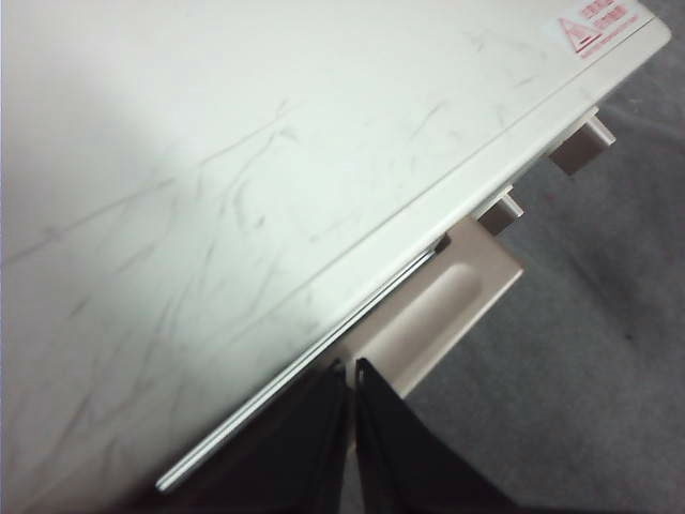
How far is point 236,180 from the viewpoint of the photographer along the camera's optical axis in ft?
0.411

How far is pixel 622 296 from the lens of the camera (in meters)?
0.409

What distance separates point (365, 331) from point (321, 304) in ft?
0.061

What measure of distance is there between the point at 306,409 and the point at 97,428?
0.142 ft

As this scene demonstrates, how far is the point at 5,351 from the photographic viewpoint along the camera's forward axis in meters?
0.099

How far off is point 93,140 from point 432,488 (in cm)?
10.8

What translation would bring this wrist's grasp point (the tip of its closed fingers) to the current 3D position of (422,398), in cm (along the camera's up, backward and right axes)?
(-6.6, -20.5, 4.7)

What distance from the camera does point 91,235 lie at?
11.1cm

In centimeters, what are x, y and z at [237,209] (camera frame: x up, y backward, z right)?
(1.2, -12.3, -2.9)

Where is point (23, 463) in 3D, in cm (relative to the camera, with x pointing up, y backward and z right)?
(-4.0, -9.4, -6.3)

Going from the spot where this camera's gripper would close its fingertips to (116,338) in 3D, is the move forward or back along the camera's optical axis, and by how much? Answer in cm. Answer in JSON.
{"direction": "back", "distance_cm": 1.8}

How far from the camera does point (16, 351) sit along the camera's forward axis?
100 millimetres

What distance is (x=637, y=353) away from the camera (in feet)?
1.279

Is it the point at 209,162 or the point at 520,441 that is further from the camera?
the point at 520,441

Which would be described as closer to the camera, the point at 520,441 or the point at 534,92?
the point at 534,92

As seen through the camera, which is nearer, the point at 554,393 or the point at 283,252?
the point at 283,252

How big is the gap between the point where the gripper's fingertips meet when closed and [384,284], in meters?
0.025

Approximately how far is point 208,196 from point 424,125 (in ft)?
0.225

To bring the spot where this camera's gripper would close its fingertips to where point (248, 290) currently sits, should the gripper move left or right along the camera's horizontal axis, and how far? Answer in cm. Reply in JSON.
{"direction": "left", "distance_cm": 2.5}

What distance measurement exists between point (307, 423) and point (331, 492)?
1.7cm

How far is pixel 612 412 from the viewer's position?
1.192 feet

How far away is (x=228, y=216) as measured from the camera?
12.1cm

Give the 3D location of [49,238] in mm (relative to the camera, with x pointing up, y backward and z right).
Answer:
(4, -109, -67)

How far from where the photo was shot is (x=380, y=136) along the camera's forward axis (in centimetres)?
14.2

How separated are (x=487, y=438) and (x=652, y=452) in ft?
0.441

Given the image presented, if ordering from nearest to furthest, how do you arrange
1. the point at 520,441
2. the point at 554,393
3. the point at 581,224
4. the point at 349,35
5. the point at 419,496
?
1. the point at 419,496
2. the point at 349,35
3. the point at 520,441
4. the point at 554,393
5. the point at 581,224

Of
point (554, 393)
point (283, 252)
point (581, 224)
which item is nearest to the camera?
point (283, 252)
